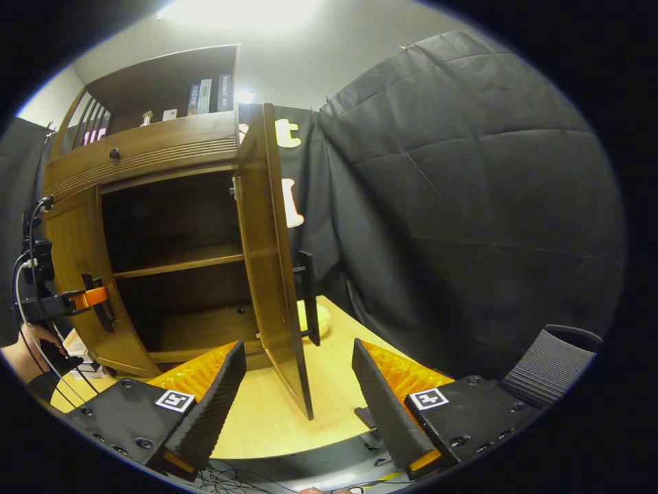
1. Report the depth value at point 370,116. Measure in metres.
0.840 metres
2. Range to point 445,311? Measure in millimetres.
717 millimetres
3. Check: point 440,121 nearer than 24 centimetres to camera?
No
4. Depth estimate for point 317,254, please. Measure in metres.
1.243 metres
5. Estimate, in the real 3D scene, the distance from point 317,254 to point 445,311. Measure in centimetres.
76.7 centimetres
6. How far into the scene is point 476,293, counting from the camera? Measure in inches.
23.0 inches
